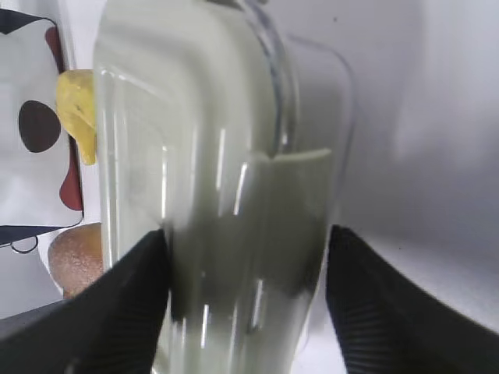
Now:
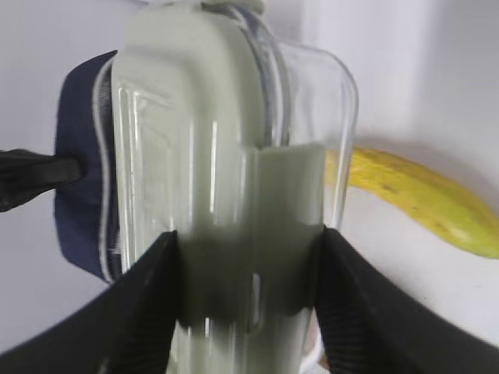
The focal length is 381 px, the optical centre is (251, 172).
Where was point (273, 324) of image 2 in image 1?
moved
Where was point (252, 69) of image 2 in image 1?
moved
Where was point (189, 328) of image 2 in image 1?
moved
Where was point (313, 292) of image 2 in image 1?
on the gripper
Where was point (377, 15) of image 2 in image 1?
out of view
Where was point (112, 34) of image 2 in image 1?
out of view
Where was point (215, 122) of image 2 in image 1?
moved
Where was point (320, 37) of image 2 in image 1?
out of view
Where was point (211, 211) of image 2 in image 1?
moved
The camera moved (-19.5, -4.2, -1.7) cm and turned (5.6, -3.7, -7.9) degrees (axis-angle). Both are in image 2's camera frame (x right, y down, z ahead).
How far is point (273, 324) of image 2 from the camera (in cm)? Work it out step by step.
In image 1: it moved, so can't triangulate
Depth by eye ≈ 10.6 cm
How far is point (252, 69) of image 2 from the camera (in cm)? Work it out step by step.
In image 1: it moved, so can't triangulate
Depth by eye ≈ 9.1 cm
